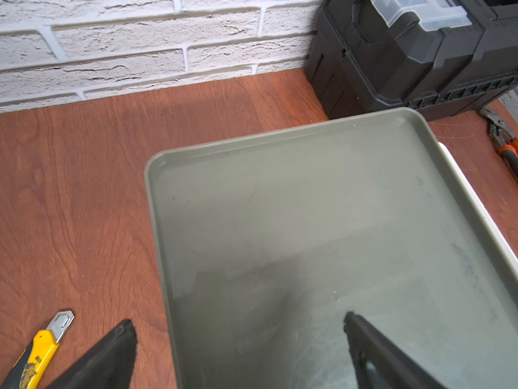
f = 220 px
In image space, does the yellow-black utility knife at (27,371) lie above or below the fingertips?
below

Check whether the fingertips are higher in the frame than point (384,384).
yes

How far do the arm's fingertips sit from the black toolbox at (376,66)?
36.2 cm

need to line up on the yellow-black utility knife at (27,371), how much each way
left by 24.3 cm; down by 18.2 cm

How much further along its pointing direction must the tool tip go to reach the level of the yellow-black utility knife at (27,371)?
7.4 cm

